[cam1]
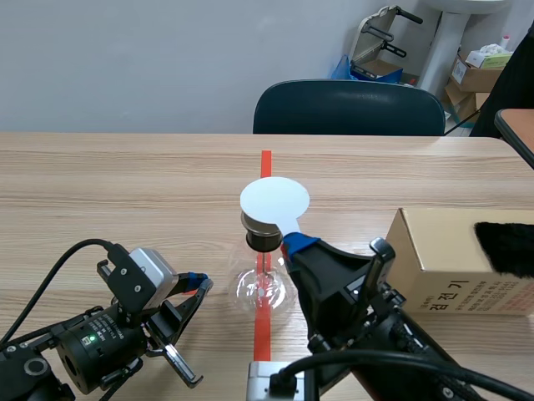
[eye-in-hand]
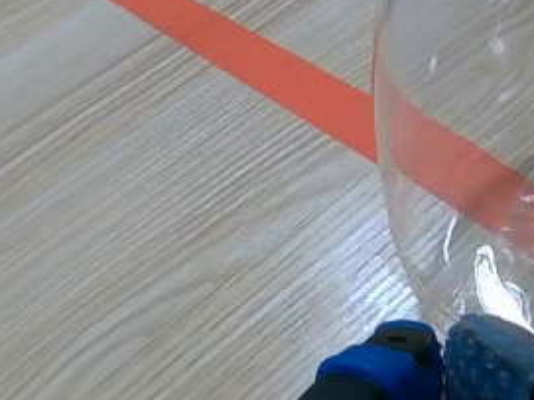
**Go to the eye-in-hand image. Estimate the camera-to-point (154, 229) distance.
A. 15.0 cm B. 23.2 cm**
B

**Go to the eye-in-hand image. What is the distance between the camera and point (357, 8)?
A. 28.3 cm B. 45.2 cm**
A

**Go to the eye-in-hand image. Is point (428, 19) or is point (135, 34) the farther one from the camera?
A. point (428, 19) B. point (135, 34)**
B

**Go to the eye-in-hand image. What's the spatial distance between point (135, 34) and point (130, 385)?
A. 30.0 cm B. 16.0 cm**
B

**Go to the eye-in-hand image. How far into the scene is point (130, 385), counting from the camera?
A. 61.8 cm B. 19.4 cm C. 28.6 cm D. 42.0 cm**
B

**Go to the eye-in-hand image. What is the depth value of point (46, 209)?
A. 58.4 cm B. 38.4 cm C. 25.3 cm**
C

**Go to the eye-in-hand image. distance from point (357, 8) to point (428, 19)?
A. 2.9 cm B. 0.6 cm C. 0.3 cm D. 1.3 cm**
A

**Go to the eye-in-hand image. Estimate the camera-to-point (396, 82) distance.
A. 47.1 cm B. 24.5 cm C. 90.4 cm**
B

